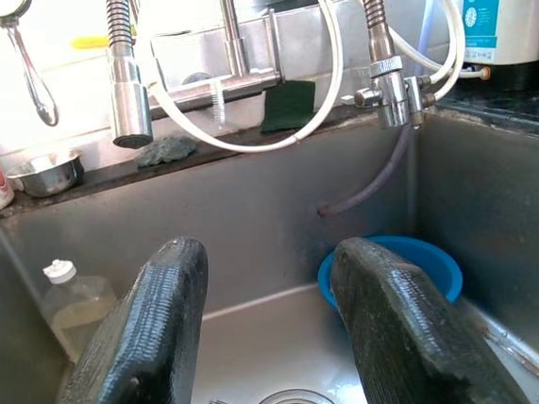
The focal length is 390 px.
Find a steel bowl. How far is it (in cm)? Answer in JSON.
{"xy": [47, 175], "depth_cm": 43.5}
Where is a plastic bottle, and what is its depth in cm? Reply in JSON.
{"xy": [78, 301], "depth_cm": 43.7}
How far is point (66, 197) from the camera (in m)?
0.44
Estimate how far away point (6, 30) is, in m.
0.42
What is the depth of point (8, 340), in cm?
40.2
